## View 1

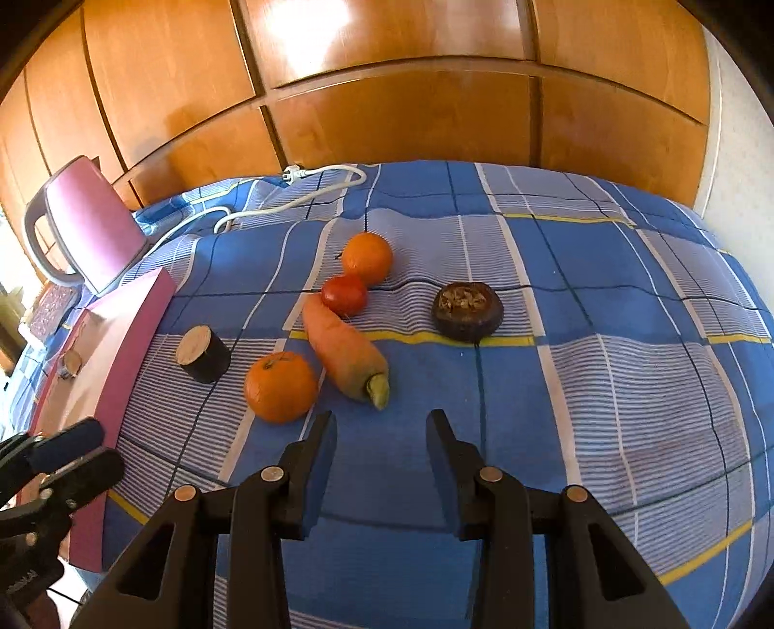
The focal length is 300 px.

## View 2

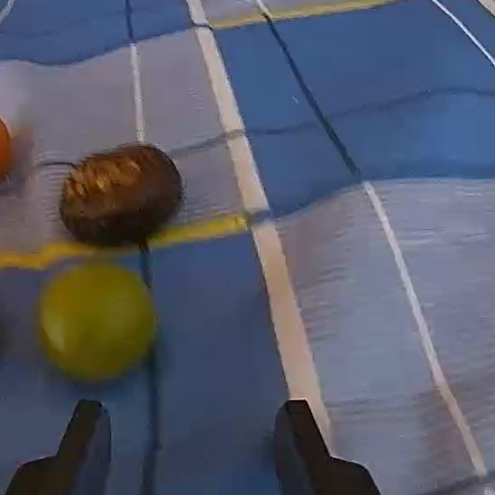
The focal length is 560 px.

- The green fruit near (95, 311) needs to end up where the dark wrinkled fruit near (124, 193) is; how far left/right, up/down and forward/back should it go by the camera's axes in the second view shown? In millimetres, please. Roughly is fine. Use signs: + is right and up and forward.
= [3, 36, 38]
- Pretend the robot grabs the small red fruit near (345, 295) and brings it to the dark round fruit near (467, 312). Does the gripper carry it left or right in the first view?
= right
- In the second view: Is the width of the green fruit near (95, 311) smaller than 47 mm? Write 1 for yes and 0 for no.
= 1
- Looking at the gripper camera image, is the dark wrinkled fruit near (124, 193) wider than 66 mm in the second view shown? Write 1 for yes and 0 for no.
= 0
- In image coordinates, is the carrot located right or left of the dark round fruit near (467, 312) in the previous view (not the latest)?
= left
